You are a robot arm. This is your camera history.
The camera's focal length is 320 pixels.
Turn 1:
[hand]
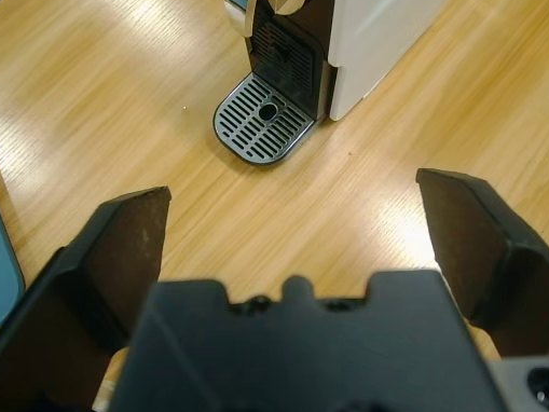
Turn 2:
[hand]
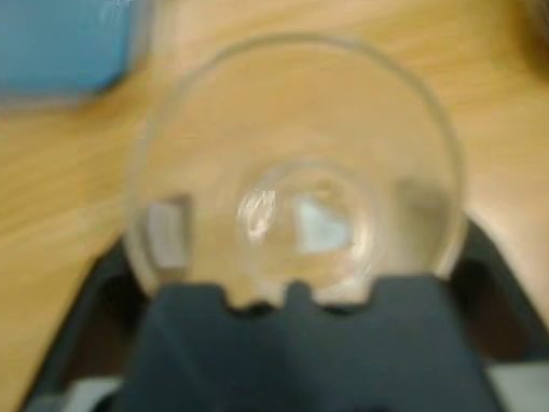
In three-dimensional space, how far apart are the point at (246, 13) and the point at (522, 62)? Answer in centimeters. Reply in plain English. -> Around 17.0 centimeters, point to point.
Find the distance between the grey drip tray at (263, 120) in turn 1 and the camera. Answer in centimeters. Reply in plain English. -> Roughly 31.3 centimeters.
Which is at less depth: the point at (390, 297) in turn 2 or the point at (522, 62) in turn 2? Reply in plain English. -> The point at (390, 297) in turn 2, it seems.
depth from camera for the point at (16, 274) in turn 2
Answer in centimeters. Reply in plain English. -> I'd say 20.6 centimeters.
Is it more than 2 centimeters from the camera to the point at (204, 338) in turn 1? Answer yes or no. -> yes
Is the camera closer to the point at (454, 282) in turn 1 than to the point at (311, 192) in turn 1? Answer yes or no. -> yes
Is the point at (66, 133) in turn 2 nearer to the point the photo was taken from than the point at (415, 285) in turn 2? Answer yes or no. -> no
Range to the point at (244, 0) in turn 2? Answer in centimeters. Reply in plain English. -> Somewhere near 20.6 centimeters.
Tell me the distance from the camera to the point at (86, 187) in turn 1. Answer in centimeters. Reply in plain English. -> The point at (86, 187) in turn 1 sits about 33.5 centimeters away.
